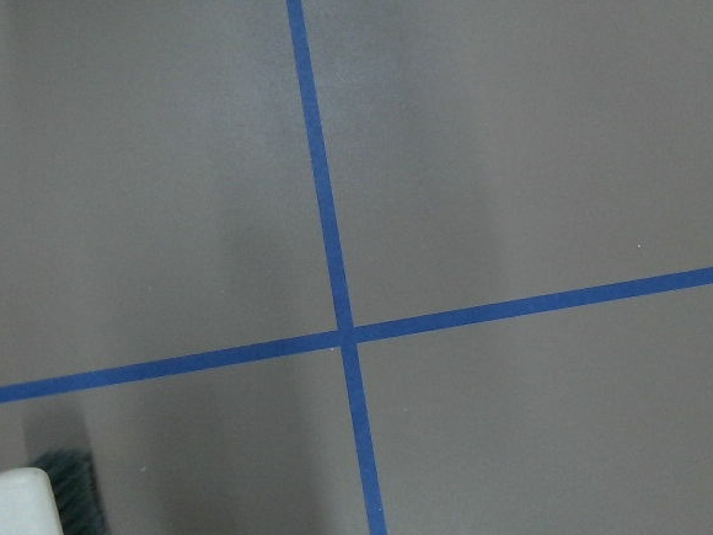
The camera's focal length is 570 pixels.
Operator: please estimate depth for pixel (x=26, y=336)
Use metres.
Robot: 0.349 metres.
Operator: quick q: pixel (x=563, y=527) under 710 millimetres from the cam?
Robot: Yes.
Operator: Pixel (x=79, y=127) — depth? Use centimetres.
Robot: 36.3 centimetres.
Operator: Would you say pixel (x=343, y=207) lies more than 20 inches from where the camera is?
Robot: No.
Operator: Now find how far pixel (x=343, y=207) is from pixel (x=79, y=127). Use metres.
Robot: 0.176 metres.
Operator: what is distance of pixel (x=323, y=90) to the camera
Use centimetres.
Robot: 36.1 centimetres.
